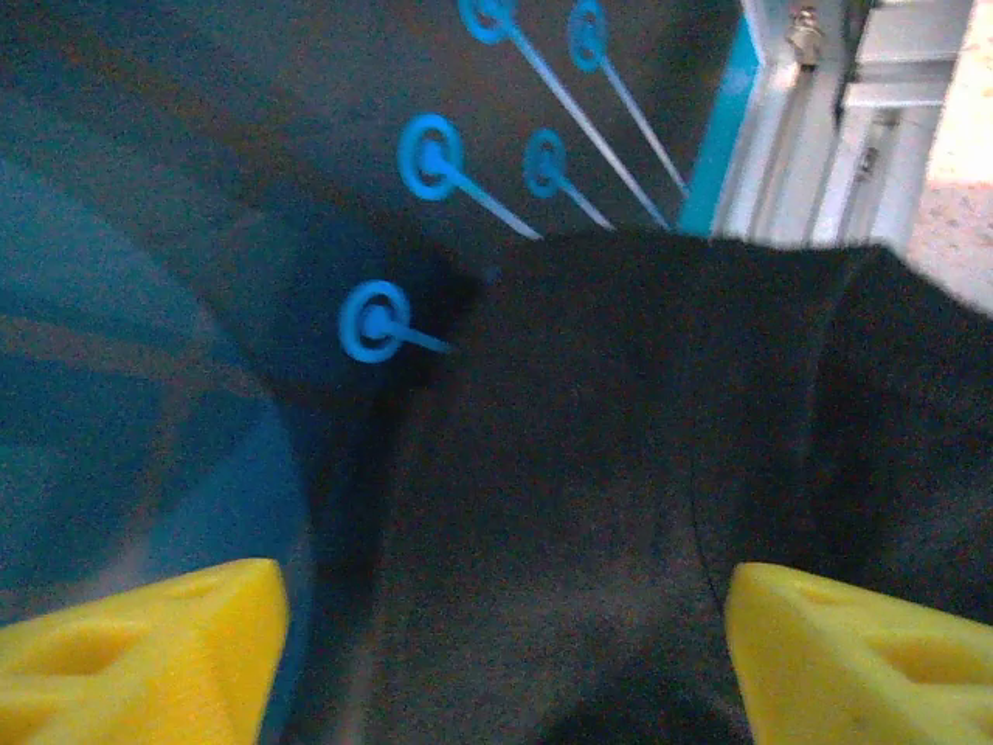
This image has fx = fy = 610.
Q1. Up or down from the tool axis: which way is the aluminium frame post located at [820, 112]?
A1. The gripper should go up.

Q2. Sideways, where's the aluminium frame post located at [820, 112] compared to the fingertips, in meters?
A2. About 0.123m right, I think.

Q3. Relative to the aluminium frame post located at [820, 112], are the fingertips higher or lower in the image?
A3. In the image, the fingertips appear lower than the aluminium frame post located at [820, 112].

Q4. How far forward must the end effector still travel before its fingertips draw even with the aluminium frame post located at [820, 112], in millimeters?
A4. 192mm in the pointing direction.

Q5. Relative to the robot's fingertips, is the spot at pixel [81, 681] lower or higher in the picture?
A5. The spot at pixel [81, 681] is lower in the picture.

